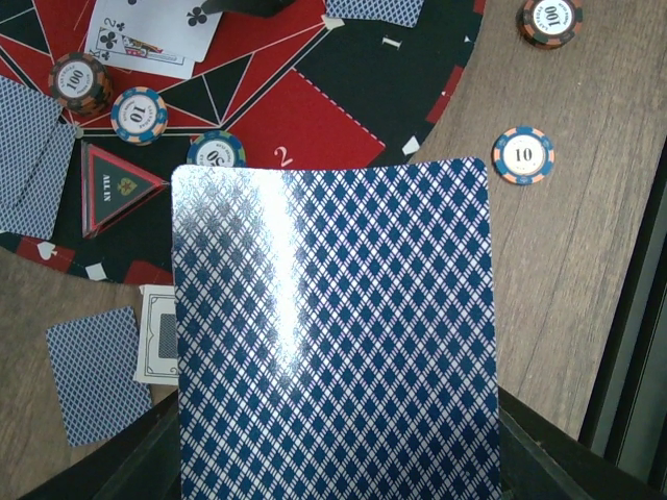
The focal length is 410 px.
### What's the camera depth reading for point (299, 338) in inches? Roughly is fine. Tell me briefly.
Estimated at 3 in.

### What's the depth of point (438, 378) in this frame in inches? Roughly is fine. Tell me briefly.
Around 3 in.

### Compare the depth of point (619, 42) and point (268, 485). Which is farther? Answer in a sentence.
Point (619, 42) is further away.

